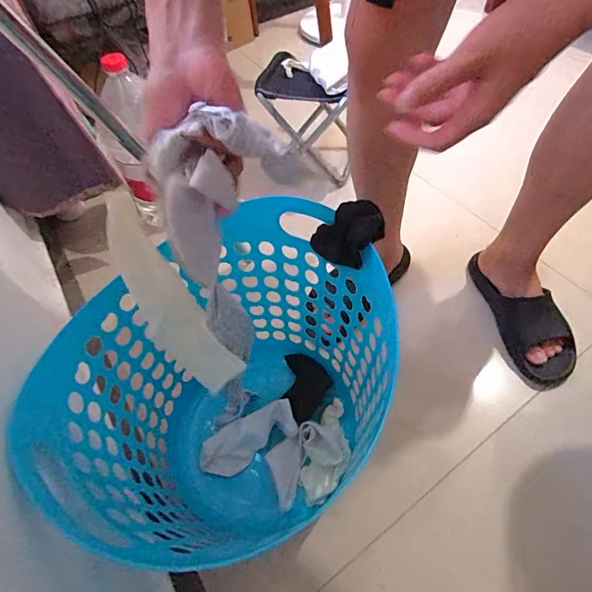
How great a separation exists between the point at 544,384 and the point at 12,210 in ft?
3.25

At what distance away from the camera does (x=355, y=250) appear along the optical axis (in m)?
0.44

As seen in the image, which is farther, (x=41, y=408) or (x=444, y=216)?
(x=444, y=216)

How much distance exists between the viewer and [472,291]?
2.541 ft

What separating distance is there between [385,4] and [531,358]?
0.57m

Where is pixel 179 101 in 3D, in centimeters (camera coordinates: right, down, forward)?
(-9.1, -15.3, 31.0)

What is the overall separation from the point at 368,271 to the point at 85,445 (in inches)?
13.38

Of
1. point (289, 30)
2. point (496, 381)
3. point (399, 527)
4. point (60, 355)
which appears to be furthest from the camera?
point (289, 30)

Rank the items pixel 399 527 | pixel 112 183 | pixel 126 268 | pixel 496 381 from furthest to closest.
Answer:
pixel 126 268 → pixel 112 183 → pixel 496 381 → pixel 399 527

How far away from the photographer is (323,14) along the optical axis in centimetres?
115.5

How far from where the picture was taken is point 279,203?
0.47m

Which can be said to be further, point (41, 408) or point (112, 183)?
point (112, 183)

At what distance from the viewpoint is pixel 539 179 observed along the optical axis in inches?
22.15

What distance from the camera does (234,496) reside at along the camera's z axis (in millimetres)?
569

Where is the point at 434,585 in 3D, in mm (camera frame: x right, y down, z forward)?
(172, 355, 498)

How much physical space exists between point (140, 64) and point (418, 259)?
0.97 metres

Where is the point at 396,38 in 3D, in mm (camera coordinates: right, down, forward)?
(109, -279, 417)

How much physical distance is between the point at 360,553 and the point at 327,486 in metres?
0.09

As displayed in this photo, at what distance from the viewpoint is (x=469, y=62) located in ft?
0.87

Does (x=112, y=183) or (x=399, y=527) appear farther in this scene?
(x=112, y=183)

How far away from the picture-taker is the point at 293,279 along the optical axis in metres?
0.56

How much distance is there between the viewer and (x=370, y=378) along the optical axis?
49.6 centimetres

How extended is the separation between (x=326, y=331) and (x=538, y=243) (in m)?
0.37
